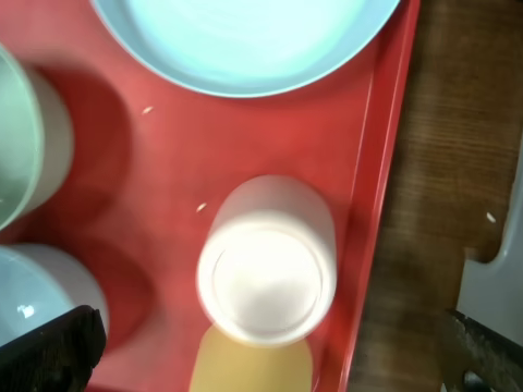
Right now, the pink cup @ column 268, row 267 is 4.6 cm from the gripper tips.
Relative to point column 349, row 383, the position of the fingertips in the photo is higher.
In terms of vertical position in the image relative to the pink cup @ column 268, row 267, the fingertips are further down.
